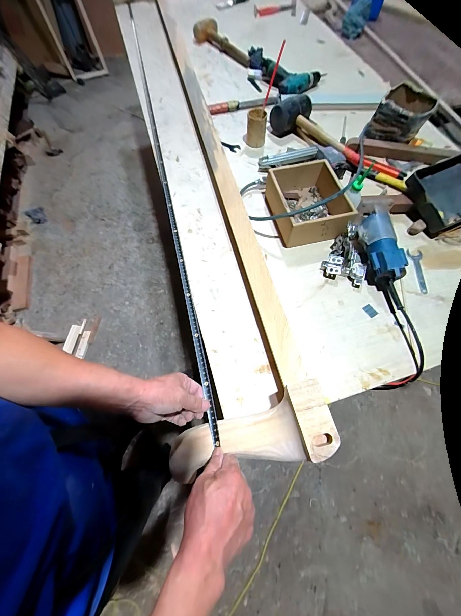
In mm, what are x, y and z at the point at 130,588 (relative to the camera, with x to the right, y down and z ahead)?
(-399, 1111, 933)

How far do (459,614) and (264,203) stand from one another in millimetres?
1591

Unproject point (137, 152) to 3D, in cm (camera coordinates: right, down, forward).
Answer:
(-69.6, -116.5, 176.6)

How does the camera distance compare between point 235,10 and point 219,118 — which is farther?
point 235,10

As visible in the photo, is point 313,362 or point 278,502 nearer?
point 313,362

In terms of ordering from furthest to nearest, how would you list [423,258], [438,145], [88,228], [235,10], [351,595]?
[88,228] → [235,10] → [351,595] → [438,145] → [423,258]

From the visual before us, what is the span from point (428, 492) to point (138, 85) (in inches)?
79.72

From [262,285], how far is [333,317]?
18.9 cm

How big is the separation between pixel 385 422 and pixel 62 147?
2811 millimetres

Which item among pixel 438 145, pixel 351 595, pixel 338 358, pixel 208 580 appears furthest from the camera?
pixel 351 595

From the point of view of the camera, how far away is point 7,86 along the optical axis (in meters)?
1.537

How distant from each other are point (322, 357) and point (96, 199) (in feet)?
6.082

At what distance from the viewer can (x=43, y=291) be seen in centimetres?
143.0

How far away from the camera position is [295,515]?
100.6cm

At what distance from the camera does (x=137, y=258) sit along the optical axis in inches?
59.80

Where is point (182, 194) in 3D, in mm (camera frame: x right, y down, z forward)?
(-147, -346, 721)

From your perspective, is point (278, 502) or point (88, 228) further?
point (88, 228)

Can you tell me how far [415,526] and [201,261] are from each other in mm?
1368

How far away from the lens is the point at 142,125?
182.3 cm

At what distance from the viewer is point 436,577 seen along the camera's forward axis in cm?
89.8

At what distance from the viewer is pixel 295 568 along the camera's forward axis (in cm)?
93.2

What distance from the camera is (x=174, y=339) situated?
1.340 metres

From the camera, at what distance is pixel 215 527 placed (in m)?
0.273
